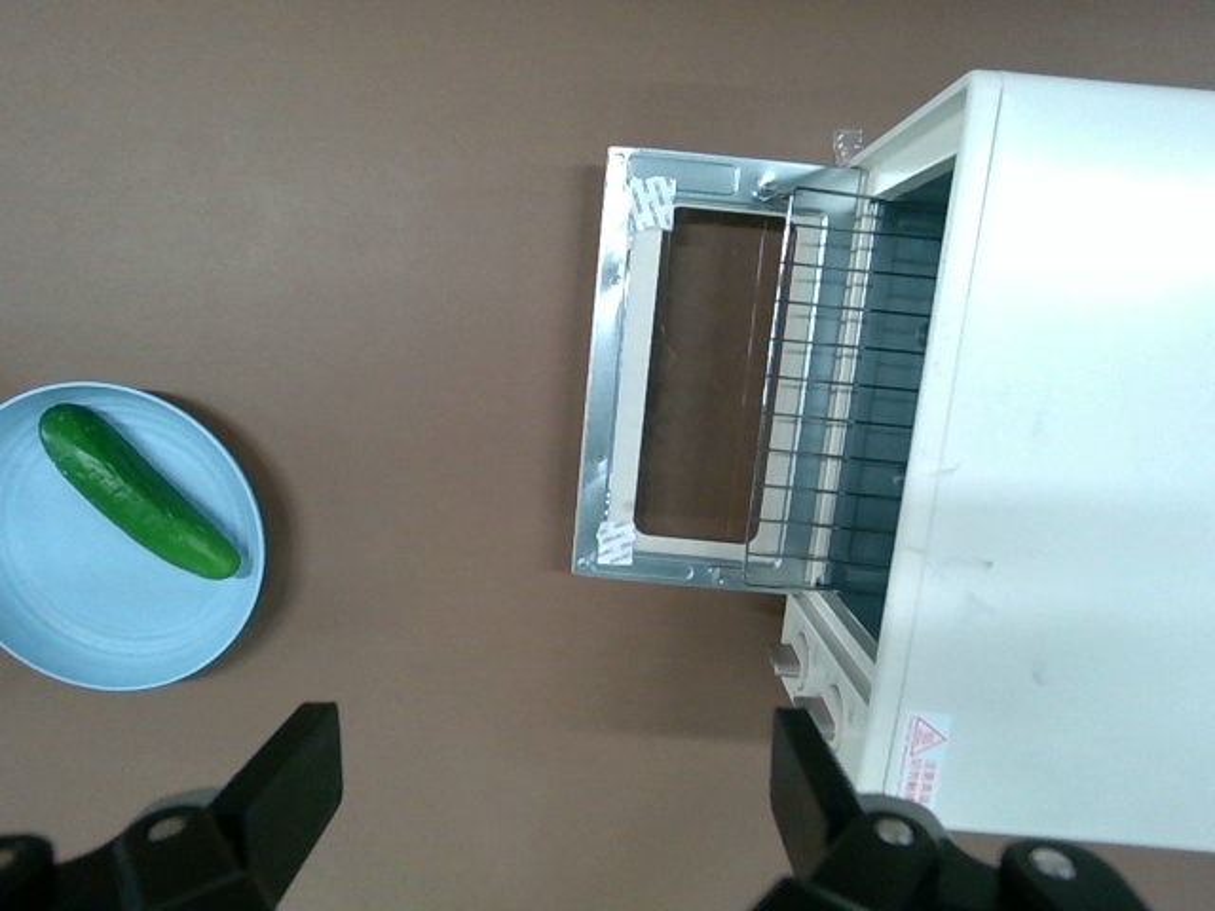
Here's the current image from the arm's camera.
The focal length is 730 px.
If the plate near <99, 615> were pushed directly toward the centre of the photo, which way would it move in the image, right or left?
Options: left | right
Answer: right
Measuring sideways from the plate near <99, 615>, which edge of the frame, left or right, could a ruler reach only in the longest distance?
Options: right | left
Answer: right
